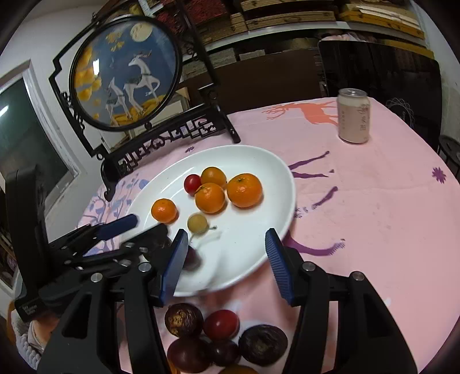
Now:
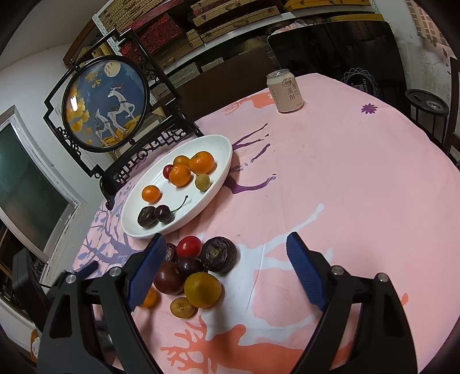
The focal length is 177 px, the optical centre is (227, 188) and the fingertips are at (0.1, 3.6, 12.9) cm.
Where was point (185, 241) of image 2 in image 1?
[218, 318]
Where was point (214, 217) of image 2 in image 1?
[259, 282]
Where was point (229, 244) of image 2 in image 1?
[282, 339]
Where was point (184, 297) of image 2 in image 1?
out of view
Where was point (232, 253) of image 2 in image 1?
[284, 347]
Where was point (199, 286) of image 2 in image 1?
out of view
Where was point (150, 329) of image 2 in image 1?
out of view
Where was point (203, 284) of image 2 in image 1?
out of view
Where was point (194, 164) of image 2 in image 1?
[235, 190]
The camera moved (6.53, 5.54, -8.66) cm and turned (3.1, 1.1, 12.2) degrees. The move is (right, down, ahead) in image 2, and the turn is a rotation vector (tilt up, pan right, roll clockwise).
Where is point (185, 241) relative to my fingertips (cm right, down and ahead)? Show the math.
Same point in image 1: (218, 318)
Lens distortion: too large to triangulate
Depth ≈ 20.0 cm
Right of the camera ≈ -5.1 cm
Down from the camera ≈ 6.4 cm
Offset = (right, down, depth) − fingertips = (-5.1, 6.4, 20.0) − (0.1, 3.6, 12.9) = (-5.2, 2.8, 7.1) cm
Between the fingers? no
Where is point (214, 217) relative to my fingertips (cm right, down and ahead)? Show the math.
Same point in image 1: (259, 282)
Lens distortion: too large to triangulate
Depth ≈ 24.1 cm
Right of the camera ≈ -1.8 cm
Down from the camera ≈ 4.1 cm
Offset = (right, down, depth) − fingertips = (-1.8, 4.1, 24.1) − (0.1, 3.6, 12.9) = (-1.9, 0.5, 11.2) cm
Between the fingers? no
